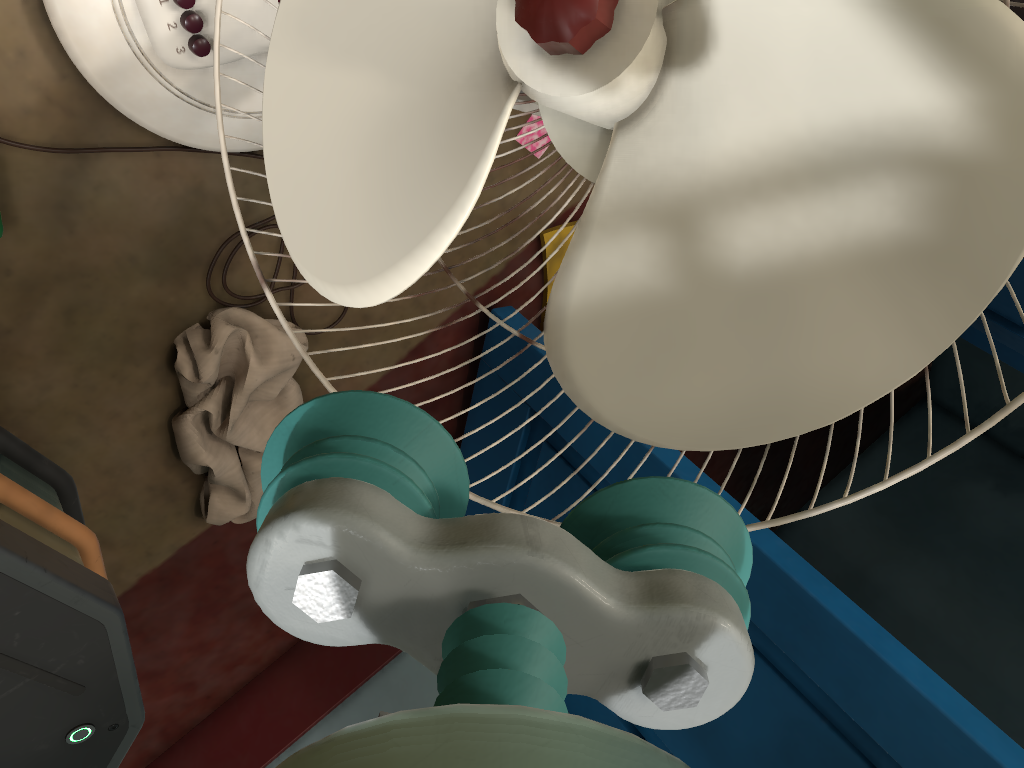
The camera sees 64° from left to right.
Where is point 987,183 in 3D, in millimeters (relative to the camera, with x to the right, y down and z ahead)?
(157, -66, 271)

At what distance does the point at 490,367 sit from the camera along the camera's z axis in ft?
3.399

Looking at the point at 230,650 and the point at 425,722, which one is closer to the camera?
the point at 425,722

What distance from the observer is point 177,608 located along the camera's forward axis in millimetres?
1014

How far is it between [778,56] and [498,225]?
0.688m

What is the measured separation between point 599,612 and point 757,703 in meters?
0.771

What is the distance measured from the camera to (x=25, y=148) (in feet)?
2.054

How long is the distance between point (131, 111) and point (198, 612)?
2.139ft

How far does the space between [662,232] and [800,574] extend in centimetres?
48.5

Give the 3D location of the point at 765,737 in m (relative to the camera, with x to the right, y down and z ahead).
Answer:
(0.245, 0.341, 0.791)

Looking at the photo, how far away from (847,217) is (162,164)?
59.2 centimetres

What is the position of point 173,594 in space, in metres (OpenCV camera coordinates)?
(-0.411, 0.256, 0.996)

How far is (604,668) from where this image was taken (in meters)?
0.111

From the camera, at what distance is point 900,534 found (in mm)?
2088

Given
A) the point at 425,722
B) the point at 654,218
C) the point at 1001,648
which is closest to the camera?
the point at 425,722

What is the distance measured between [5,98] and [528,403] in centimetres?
59.5

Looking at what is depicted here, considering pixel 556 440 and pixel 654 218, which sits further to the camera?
pixel 556 440

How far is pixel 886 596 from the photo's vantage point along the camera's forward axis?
2.013 metres

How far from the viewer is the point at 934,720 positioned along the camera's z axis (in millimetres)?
640

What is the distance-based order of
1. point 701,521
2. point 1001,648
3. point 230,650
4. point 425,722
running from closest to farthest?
1. point 425,722
2. point 701,521
3. point 230,650
4. point 1001,648

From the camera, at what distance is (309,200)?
15.98 inches

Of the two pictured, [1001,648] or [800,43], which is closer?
[800,43]

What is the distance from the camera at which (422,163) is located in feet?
1.200
